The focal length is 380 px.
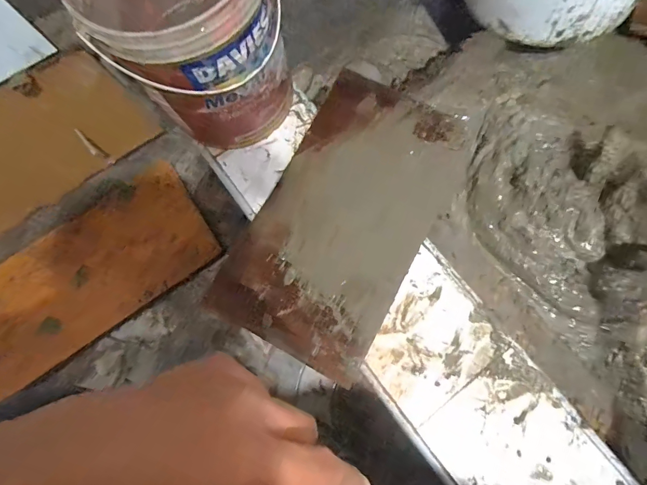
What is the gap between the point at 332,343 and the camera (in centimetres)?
43.7

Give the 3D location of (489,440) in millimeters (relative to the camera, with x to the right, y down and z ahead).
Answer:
(178, 210, 409)

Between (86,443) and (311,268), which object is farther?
(311,268)

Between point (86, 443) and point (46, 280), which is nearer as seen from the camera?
point (86, 443)

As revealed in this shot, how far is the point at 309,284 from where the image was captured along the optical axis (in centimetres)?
45.4

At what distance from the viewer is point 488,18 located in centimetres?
54.2

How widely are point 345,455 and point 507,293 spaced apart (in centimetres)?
33.9

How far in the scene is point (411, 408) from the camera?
42.3cm

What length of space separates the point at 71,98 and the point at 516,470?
677 mm

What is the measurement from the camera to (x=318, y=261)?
18.13 inches

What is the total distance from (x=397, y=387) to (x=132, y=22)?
502mm

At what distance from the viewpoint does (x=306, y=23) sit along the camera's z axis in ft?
2.029

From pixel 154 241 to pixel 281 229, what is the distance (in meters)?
0.319

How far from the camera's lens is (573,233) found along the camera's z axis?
1.576 ft

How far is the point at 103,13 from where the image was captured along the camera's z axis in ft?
1.299

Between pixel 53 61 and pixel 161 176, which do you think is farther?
pixel 161 176

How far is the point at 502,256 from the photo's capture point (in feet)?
1.622

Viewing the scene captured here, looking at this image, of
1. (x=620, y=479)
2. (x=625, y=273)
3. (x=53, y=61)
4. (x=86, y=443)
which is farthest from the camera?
(x=625, y=273)

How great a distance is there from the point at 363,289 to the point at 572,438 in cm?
26.8

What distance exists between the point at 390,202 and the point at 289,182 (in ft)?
0.428

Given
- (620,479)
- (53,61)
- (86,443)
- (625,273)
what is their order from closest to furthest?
1. (86,443)
2. (620,479)
3. (53,61)
4. (625,273)

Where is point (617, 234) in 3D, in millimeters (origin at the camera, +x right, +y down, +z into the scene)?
(368, -10, 459)

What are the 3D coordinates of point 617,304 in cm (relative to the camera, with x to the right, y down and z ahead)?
(37.6, 7.8, 47.5)
